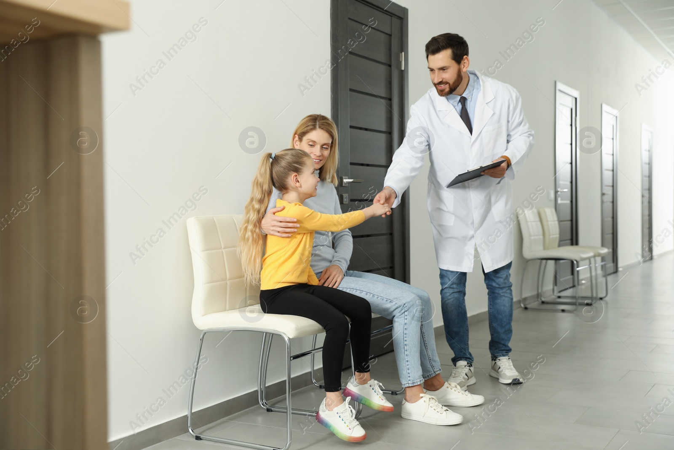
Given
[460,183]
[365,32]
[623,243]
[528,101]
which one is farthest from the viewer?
[623,243]

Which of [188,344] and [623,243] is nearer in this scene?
[188,344]

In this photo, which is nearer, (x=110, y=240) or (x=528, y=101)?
(x=110, y=240)

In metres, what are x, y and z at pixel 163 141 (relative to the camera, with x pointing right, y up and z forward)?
(-0.58, 0.28, 1.98)

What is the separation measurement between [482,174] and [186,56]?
1.19 meters

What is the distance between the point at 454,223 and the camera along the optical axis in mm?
2533

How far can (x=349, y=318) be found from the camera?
6.64ft

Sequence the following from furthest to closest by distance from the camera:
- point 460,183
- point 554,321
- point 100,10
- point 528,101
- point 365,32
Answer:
point 528,101
point 554,321
point 365,32
point 460,183
point 100,10

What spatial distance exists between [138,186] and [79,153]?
154cm

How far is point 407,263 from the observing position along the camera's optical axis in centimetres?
345

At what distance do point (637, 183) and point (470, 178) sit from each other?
7.35 meters

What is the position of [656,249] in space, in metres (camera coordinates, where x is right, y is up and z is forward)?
(5.40, -0.41, 9.98)

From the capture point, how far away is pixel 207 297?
77.9 inches

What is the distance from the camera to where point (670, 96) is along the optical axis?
10.4 m

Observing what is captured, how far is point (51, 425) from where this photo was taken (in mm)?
504

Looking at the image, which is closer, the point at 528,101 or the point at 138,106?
the point at 138,106

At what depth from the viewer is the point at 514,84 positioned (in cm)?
474

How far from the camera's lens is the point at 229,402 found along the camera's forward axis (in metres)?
2.24

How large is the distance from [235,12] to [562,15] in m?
4.52

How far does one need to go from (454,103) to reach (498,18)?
2.31 meters

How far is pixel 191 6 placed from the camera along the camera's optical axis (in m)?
2.07

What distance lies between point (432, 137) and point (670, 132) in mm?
9816

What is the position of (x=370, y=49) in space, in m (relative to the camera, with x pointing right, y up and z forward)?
(0.18, 0.93, 3.12)
